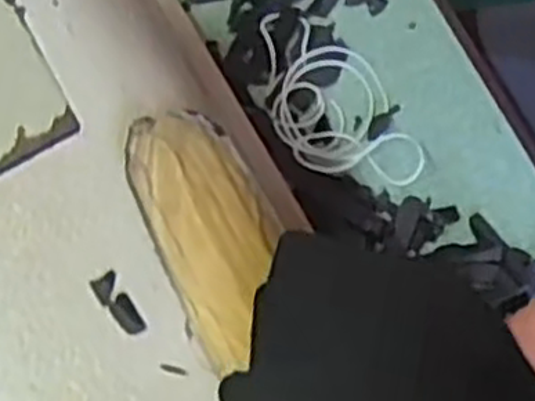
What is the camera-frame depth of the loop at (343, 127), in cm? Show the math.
Edges: (296, 9), (407, 188)
True span across the view: about 10.9 cm
Span in the image = sqrt((407 - 296)^2 + (188 - 9)^2) = 211 px
Focal length: about 940 px
Depth = focal length * true span / span in the image = 940 * 10.9 / 211 = 48.6 cm
